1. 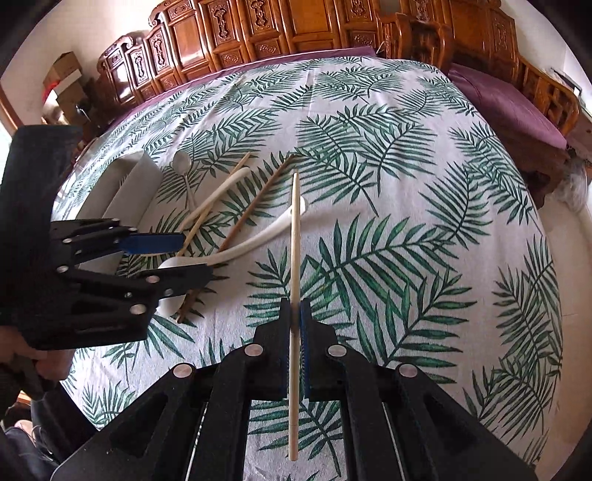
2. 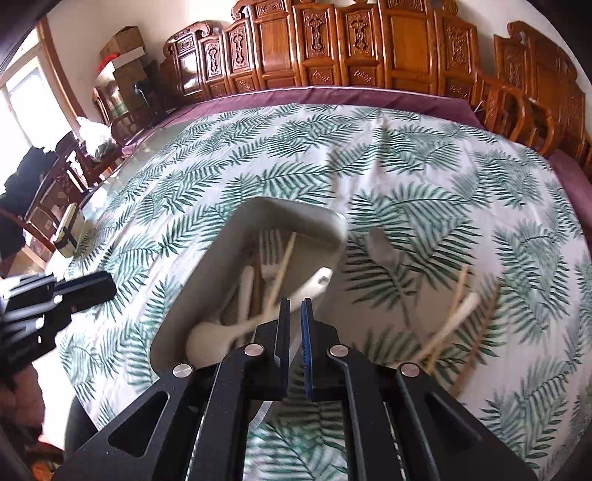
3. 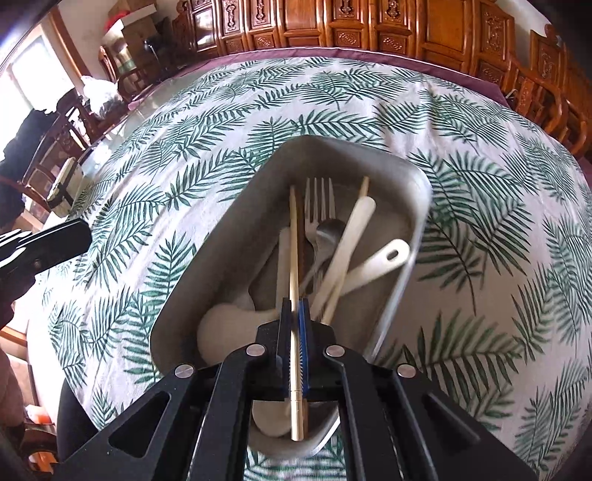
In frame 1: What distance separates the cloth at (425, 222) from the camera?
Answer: Estimated at 0.170 m.
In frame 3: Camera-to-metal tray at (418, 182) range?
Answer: About 0.139 m from the camera.
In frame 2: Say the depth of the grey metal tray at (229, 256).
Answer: I'd say 0.235 m.
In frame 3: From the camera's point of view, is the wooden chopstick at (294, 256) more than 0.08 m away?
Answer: yes
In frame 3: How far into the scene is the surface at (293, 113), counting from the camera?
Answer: Depth: 0.281 m.
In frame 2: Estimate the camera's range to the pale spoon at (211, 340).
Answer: Around 0.186 m.
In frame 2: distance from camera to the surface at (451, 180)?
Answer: Roughly 0.273 m from the viewpoint.
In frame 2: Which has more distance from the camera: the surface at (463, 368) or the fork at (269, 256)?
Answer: That's the fork at (269, 256).
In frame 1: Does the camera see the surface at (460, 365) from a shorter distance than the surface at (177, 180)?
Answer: yes
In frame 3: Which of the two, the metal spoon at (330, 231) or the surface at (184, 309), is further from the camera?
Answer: the metal spoon at (330, 231)
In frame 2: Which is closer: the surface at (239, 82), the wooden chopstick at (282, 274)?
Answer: That would be the wooden chopstick at (282, 274).
